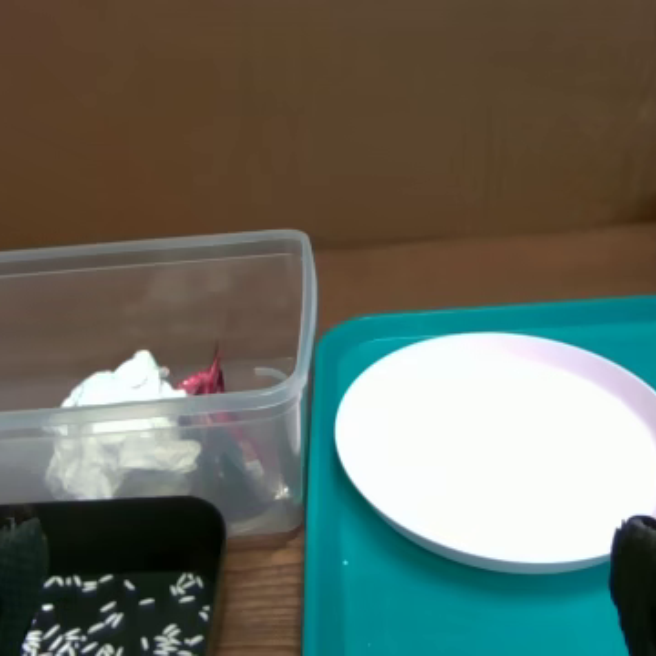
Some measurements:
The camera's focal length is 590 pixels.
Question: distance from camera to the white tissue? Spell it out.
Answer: twenty-five centimetres

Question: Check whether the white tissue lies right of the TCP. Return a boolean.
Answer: false

